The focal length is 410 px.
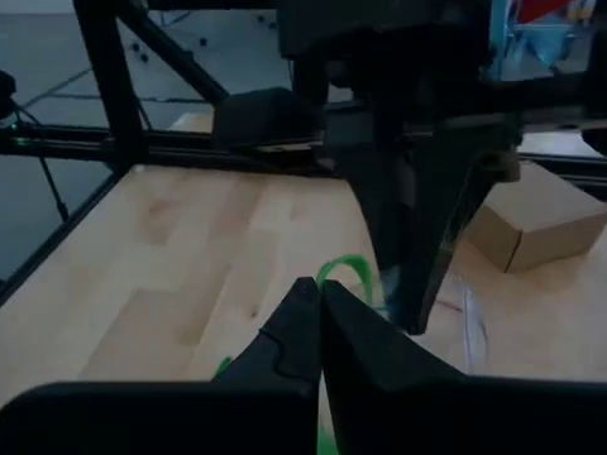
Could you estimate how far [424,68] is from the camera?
0.498 feet

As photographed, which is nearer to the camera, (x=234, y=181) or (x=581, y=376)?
(x=581, y=376)

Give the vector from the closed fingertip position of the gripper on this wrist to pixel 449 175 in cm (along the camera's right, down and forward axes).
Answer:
(4.9, -3.8, 4.2)

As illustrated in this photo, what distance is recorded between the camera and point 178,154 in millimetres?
571

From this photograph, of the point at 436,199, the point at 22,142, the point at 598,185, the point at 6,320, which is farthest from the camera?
the point at 22,142

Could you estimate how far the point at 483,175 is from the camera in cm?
17.0

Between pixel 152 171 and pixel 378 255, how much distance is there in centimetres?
47.1

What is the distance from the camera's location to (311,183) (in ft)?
1.762

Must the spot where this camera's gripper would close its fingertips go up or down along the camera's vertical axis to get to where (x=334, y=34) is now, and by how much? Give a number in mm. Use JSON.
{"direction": "up", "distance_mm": 72}

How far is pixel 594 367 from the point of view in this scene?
13.03 inches

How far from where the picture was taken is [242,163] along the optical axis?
55.6 cm

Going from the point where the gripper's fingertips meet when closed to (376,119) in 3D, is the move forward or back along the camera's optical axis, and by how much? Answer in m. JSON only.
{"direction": "forward", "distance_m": 0.054}

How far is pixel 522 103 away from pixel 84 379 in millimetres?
343

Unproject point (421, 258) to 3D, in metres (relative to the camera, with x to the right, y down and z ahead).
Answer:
(0.045, 0.012, 0.161)

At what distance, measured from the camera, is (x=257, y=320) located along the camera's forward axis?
362mm

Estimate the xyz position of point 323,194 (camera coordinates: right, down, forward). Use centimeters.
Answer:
(2.4, -4.2, 51.9)

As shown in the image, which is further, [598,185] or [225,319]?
[598,185]

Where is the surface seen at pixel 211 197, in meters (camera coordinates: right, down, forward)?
(-0.116, -0.037, 0.512)

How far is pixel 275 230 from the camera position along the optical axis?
46.2 cm

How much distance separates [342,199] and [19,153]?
0.509m

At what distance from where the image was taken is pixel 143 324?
35.6cm

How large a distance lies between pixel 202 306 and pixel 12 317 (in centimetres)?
17.8

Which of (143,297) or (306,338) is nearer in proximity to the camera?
(306,338)

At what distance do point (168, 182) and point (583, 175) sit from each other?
52.6cm

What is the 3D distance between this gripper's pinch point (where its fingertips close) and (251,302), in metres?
0.278

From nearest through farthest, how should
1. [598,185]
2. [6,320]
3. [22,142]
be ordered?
[6,320] < [598,185] < [22,142]
